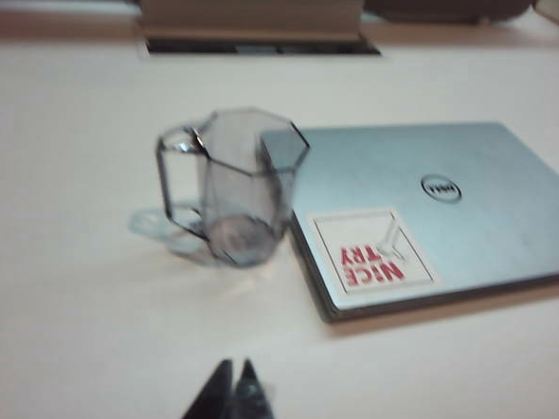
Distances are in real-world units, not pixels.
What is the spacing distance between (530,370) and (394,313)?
0.104m

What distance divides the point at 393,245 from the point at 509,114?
1.279 ft

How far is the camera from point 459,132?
523mm

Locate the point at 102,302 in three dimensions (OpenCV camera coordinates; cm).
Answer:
(-12.7, 6.7, 31.1)

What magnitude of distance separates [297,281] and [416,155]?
21.6 cm

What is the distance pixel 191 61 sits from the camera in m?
0.596

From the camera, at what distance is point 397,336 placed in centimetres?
32.7

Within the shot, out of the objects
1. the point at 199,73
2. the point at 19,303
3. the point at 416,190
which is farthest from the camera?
the point at 199,73

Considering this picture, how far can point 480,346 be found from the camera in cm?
33.1

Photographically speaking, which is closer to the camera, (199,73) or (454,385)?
(454,385)

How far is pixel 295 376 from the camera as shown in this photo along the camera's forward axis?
29.2cm

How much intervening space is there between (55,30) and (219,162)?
1.542 feet

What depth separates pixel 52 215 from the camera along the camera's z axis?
0.361 meters

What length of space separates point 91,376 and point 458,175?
1.262 ft

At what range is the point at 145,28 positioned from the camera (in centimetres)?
64.6

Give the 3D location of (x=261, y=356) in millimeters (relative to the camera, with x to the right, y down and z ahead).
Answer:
(-13, 102, 299)

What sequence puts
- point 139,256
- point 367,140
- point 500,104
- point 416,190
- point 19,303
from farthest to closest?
point 500,104
point 367,140
point 416,190
point 139,256
point 19,303

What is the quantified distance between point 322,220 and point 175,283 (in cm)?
13.5

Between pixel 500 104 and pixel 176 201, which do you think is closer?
pixel 176 201

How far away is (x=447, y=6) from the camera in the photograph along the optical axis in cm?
83.4

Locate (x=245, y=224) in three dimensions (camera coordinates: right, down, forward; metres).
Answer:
(-0.025, 0.011, 0.316)

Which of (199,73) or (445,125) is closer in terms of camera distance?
(445,125)

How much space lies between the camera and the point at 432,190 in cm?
43.2
